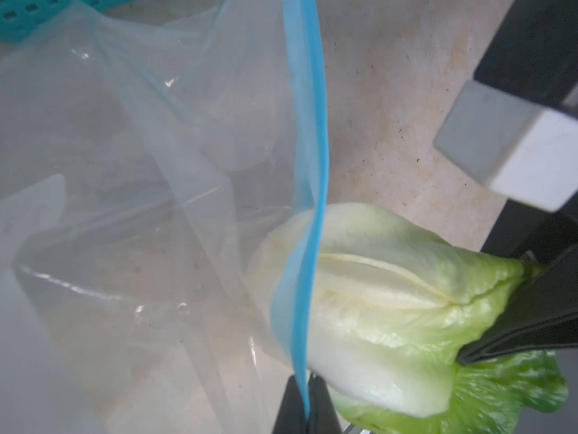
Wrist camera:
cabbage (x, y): (383, 303)
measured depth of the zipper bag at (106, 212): 181 millimetres.
